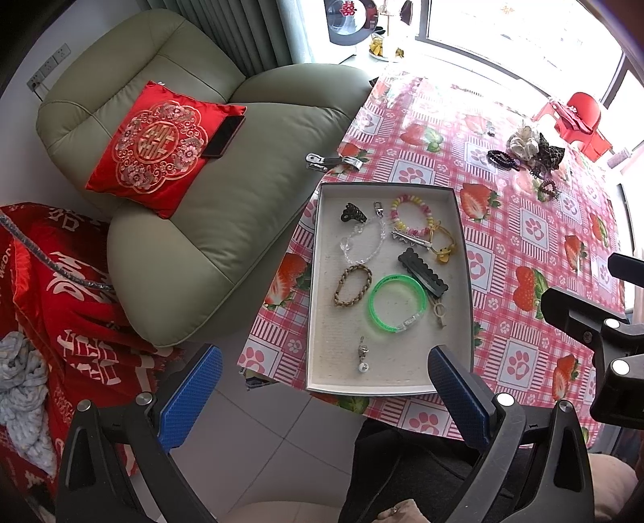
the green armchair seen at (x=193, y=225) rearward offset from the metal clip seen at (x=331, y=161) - 12 cm
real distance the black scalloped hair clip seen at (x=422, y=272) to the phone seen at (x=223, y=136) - 64 cm
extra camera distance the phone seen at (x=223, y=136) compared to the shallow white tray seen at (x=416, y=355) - 29 cm
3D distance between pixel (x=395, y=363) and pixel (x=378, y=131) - 43 cm
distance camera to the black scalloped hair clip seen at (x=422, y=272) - 33 cm
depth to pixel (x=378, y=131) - 43 cm
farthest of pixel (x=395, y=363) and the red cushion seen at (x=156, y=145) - the red cushion seen at (x=156, y=145)
